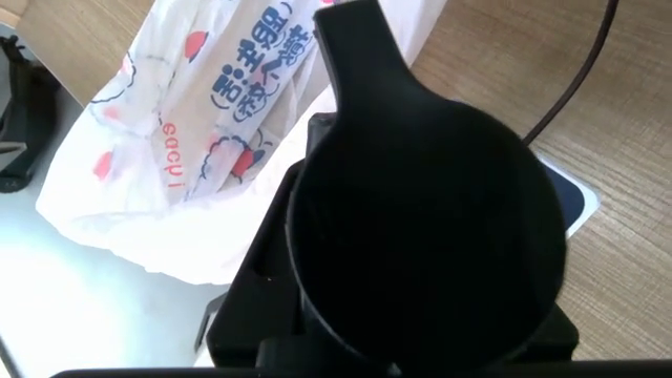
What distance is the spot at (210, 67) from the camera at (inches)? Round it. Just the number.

12

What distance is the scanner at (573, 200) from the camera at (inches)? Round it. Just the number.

6

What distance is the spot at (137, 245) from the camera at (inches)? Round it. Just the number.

9

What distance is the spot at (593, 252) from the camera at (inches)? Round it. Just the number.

8

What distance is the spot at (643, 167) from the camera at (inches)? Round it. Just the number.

8

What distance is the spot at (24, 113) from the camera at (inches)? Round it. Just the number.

54

